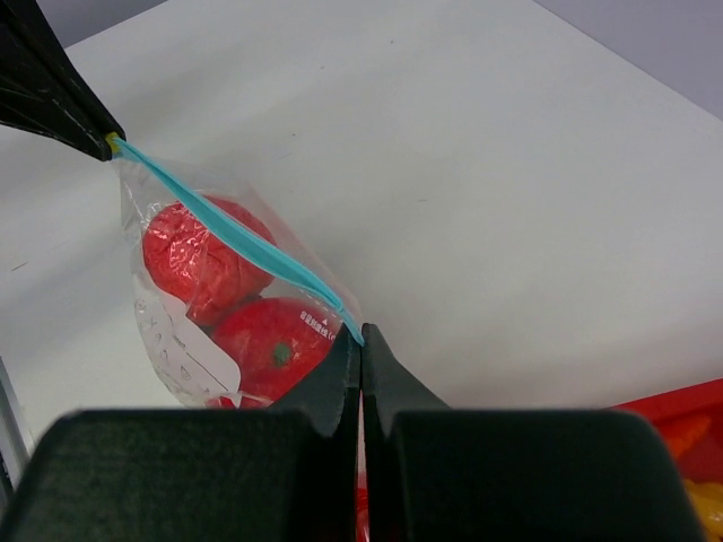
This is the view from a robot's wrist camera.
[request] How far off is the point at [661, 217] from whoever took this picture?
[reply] 410 mm
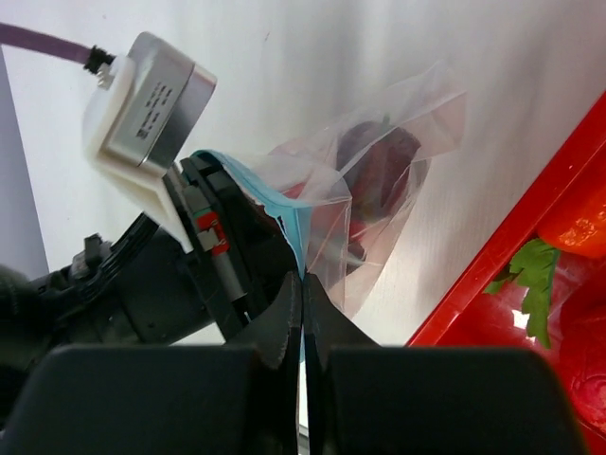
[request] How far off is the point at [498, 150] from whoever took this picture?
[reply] 244 mm
